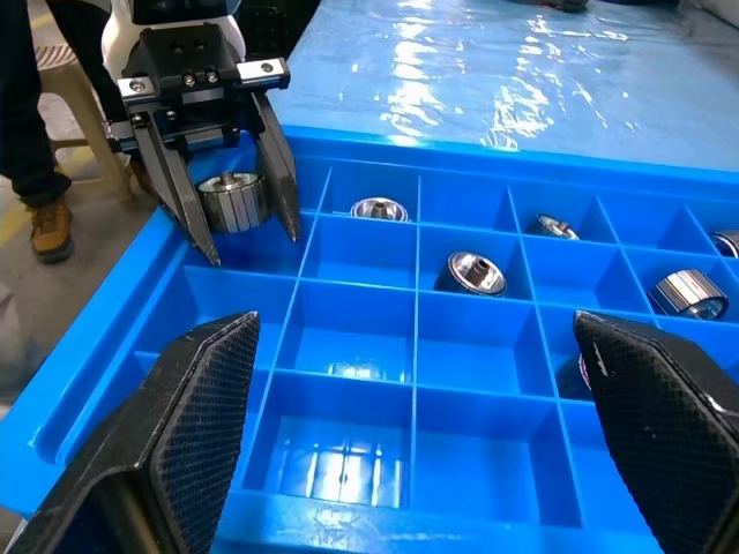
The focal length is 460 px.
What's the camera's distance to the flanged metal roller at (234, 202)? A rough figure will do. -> 21 centimeters
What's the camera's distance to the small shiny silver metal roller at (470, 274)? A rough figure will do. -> 23 centimeters
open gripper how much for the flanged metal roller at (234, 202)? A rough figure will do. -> 3 centimeters
